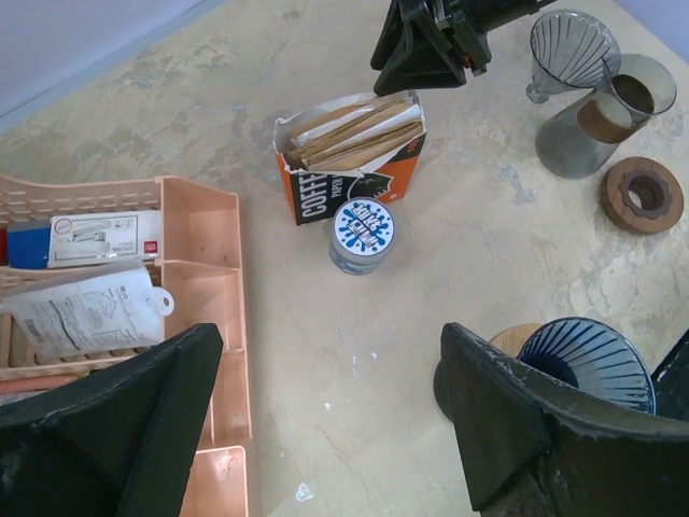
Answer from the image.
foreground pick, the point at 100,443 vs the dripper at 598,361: The point at 100,443
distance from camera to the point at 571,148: 493 mm
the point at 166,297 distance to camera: 345 mm
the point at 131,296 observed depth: 356 mm
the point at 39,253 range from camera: 415 mm
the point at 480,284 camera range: 484 mm
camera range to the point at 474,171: 522 mm
